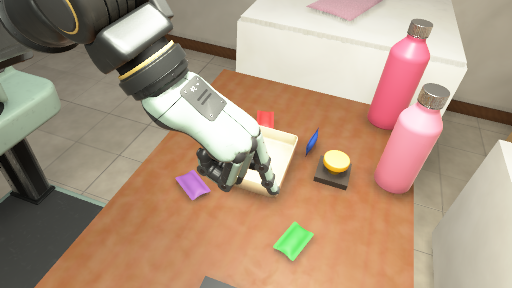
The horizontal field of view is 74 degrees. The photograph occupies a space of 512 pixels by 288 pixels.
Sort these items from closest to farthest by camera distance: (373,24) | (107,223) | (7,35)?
(7,35) → (107,223) → (373,24)

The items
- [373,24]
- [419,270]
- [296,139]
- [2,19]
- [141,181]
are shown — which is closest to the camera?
[2,19]

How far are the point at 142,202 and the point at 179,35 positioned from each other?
2.414 meters

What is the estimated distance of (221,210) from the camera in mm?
841

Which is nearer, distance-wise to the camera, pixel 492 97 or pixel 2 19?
pixel 2 19

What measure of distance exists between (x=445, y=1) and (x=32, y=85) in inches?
73.06

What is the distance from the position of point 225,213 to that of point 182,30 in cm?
244.3

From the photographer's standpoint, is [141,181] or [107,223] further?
[141,181]

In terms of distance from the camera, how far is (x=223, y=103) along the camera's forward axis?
0.327 metres

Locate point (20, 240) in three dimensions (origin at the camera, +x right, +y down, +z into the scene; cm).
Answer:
(-86.9, 35.6, 126.5)

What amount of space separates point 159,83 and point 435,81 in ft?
4.245

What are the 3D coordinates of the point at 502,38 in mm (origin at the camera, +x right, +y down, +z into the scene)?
(1564, -669, 2174)

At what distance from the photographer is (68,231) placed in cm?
130.6

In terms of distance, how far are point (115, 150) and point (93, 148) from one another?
0.130m

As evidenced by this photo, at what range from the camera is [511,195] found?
109.2 cm

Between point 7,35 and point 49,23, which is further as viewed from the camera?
point 7,35

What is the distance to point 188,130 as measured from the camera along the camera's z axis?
30.8 centimetres

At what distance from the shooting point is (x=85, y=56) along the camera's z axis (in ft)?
9.153

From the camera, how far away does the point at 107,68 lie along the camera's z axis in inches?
11.51

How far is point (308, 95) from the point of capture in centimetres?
124.7

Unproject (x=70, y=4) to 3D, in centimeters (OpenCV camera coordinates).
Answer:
(-13.4, -10.1, 24.8)

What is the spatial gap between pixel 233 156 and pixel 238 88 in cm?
96.1

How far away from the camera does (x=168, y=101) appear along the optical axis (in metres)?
0.298
